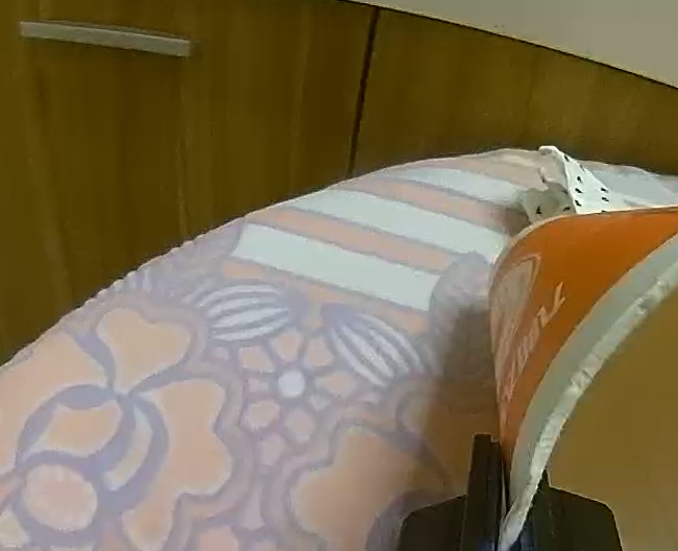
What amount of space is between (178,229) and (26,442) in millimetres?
300

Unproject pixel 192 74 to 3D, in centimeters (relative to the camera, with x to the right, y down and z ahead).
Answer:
(-9.3, -11.9, 37.0)

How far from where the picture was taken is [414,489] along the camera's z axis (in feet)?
0.518

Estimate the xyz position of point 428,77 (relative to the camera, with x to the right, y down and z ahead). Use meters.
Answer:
(0.045, -0.107, 0.334)

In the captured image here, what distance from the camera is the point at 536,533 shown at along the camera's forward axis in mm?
85

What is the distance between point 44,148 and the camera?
0.437 m

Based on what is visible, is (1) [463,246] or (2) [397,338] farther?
(1) [463,246]

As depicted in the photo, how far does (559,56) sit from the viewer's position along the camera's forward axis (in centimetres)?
30.1

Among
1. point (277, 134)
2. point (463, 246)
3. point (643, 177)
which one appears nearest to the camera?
point (463, 246)

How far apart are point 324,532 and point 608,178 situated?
233 mm

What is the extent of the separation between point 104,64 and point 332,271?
0.262m

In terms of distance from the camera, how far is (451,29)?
31.3cm

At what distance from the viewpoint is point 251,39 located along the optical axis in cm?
34.6

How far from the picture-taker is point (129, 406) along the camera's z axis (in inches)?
6.66

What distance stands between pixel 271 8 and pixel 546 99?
0.519 ft

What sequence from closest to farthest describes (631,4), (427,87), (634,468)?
1. (634,468)
2. (631,4)
3. (427,87)

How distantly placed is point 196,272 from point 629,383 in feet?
0.459

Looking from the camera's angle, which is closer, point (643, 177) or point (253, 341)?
point (253, 341)

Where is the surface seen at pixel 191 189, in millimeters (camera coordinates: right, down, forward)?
(-101, -57, 421)

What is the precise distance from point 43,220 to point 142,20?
202 mm

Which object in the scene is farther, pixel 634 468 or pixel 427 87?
pixel 427 87

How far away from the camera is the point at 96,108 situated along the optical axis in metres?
0.404

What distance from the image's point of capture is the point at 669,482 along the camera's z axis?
139 mm
